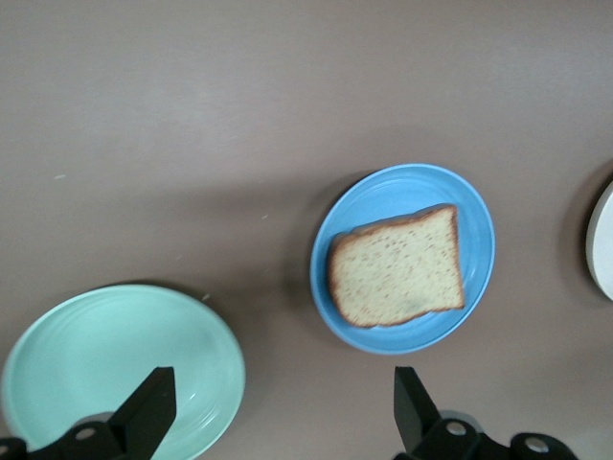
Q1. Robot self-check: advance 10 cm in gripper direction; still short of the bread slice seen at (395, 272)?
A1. Yep

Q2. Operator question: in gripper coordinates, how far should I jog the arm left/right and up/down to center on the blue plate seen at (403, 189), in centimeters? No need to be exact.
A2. Right 10 cm / up 9 cm

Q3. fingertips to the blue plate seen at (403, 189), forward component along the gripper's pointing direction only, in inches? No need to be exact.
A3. 8 in

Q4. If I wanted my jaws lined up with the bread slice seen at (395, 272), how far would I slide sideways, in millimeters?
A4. Right 95 mm

